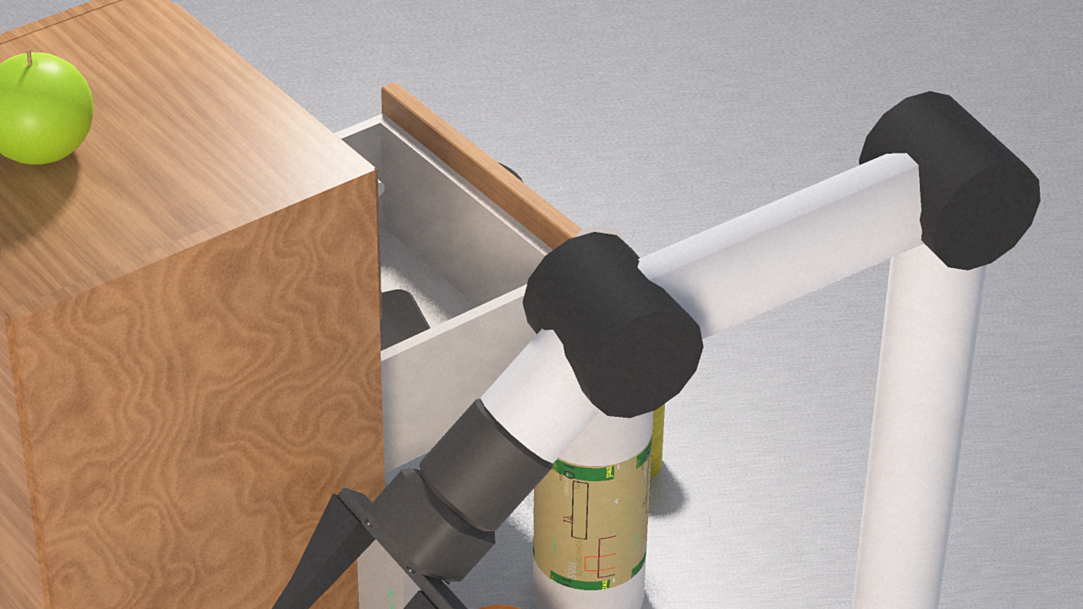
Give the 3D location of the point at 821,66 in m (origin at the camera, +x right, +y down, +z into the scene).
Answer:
(0.243, -0.207, 2.358)

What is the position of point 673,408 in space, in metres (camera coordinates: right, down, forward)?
(0.097, 0.076, 2.000)

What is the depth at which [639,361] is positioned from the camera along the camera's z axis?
1.306 meters

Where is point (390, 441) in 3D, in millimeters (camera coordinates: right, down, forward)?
(-96, 87, 1725)

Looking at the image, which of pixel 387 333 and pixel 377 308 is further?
pixel 387 333

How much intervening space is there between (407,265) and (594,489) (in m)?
0.255

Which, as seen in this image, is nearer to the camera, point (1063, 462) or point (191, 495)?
point (191, 495)

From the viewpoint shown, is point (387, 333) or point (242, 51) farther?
point (242, 51)

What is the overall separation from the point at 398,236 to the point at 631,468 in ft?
0.950

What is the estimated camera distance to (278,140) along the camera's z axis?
5.205ft

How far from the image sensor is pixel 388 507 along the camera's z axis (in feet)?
4.369

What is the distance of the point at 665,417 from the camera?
1.992m

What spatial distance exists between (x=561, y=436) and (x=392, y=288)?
0.576 meters

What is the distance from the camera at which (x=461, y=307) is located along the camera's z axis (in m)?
1.867

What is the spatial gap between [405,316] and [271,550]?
23.1 centimetres

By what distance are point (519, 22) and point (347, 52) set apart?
0.158 metres

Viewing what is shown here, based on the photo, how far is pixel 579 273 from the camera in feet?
4.325

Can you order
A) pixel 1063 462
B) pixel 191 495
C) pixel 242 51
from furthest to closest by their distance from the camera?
pixel 242 51
pixel 1063 462
pixel 191 495

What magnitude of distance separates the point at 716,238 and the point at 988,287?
0.829 metres

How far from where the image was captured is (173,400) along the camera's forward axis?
155.9 centimetres

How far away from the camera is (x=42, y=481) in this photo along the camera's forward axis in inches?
60.13

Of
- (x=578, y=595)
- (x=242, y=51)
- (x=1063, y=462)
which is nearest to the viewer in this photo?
(x=578, y=595)

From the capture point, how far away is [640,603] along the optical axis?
183.2cm
